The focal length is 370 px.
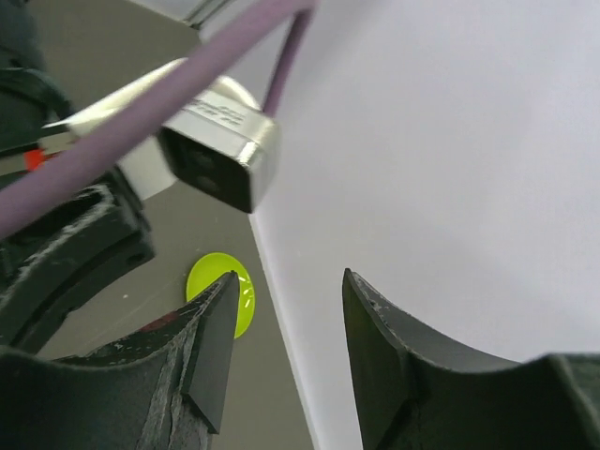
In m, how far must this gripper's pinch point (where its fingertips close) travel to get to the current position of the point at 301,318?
0.64

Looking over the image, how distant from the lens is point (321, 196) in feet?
2.34

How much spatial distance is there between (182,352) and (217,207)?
25.62 inches

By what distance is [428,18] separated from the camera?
57.6cm

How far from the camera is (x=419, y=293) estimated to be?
63.0cm

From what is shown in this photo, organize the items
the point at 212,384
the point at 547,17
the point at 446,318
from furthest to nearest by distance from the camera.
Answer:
the point at 446,318, the point at 547,17, the point at 212,384

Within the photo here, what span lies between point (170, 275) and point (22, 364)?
22.78 inches

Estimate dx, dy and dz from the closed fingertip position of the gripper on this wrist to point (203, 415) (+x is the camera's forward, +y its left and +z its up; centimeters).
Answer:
(-5.6, 2.1, -2.8)

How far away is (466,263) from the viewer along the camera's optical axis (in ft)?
1.92

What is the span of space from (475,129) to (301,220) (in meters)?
0.35

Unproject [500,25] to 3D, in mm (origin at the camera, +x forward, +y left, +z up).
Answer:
(525, -290, 293)

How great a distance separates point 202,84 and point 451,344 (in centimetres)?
8.4

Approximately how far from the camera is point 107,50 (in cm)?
60.1

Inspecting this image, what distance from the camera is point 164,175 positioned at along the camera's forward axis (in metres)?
0.16

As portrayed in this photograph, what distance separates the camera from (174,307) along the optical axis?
0.58 meters

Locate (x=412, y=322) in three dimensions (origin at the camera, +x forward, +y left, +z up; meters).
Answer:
(0.097, -0.030, -0.025)

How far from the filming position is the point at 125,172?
13.8cm

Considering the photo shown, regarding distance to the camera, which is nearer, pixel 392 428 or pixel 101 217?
pixel 392 428

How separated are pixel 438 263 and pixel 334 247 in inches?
7.61

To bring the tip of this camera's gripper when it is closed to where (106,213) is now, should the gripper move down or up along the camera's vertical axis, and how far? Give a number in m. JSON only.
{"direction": "up", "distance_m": 0.025}

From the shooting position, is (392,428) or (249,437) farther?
(249,437)

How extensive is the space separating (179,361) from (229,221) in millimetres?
660

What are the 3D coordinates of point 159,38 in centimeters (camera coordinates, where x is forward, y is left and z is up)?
(70.4, 27.1, 36.6)

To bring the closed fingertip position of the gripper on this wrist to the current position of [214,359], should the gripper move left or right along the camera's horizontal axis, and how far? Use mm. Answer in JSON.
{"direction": "left", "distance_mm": 20}

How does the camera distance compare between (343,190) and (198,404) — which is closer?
(198,404)

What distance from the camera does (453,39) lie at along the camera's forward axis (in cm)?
56.1

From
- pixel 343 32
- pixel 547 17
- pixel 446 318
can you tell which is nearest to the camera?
pixel 547 17
